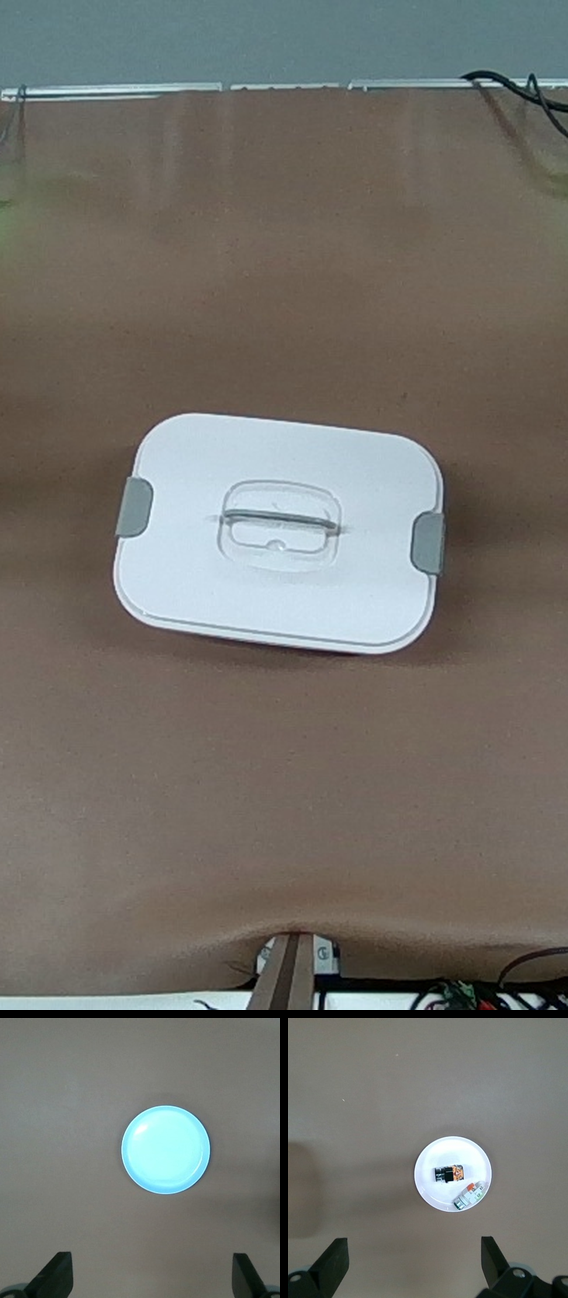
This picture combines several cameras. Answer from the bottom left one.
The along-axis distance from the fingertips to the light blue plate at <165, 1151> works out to 43cm.
